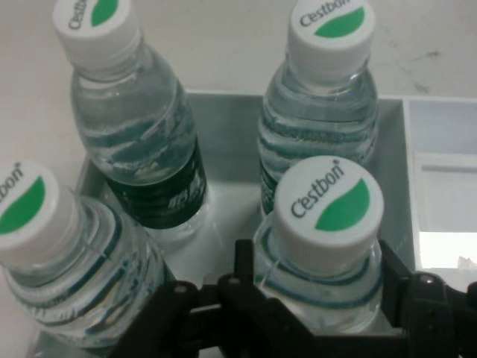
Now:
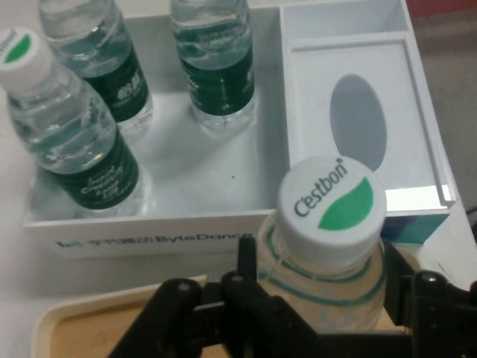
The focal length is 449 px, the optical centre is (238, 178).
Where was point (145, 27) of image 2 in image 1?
[214, 105]
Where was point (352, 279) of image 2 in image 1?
moved
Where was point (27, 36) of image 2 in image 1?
[40, 181]
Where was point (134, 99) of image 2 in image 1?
[188, 205]
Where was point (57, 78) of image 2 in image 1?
[84, 241]
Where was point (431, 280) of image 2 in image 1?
on the gripper
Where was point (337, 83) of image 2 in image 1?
out of view
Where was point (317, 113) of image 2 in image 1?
[461, 279]
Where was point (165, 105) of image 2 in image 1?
[224, 199]
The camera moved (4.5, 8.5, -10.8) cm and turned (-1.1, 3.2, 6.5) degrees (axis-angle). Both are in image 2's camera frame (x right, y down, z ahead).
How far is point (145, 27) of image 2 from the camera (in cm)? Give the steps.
In image 1: (214, 105)
Lens distortion: small
Without the rotation = (214, 105) rotated by (1.1, -3.2, -6.5) degrees = (180, 100)
Disparity in y = 100 - 27 = 73 px
Pixels from centre = 100 - 178 = -78 px
Depth = (focal length · move down - pixels from centre · move ahead) / disparity = (449 · 8.5 - (-78) · (-10.8)) / 73 = (3816.5 - 842.4) / 73 = 2974.1 / 73 = 40.7 cm
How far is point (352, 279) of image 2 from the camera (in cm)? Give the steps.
In image 1: it moved, so can't triangulate
Estimated depth ≈ 15.0 cm
